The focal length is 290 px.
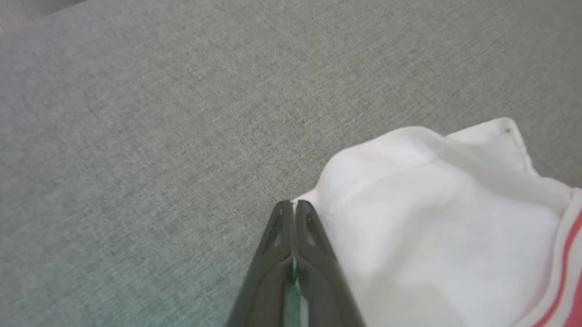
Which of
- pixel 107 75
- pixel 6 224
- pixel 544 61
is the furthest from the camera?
pixel 544 61

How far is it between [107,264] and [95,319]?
17mm

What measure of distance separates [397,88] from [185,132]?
9.5cm

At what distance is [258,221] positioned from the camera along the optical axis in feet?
0.341

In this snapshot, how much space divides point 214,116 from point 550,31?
20.3 centimetres

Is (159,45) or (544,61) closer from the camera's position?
(159,45)

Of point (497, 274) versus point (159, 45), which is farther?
point (159, 45)

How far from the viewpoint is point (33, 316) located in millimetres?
83

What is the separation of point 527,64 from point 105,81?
0.208 metres

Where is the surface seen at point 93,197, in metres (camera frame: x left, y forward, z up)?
(0.068, 0.098, -0.012)

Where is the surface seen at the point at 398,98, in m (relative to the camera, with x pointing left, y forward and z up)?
(-0.049, 0.133, 0.029)

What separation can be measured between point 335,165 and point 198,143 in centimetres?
5.3

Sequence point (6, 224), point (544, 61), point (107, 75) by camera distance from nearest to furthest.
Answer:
point (6, 224) → point (107, 75) → point (544, 61)

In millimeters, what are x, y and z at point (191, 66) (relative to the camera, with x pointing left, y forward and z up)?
(42, 124, 40)

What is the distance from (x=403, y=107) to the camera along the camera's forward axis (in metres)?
0.132

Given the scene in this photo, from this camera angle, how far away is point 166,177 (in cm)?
10.5

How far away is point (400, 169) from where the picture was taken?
0.371 feet

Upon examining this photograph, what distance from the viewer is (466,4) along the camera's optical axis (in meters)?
0.164

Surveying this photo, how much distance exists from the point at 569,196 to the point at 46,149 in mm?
209

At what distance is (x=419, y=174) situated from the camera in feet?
0.369

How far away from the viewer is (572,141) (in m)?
0.145

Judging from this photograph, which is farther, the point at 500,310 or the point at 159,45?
the point at 159,45

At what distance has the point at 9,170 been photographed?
98mm
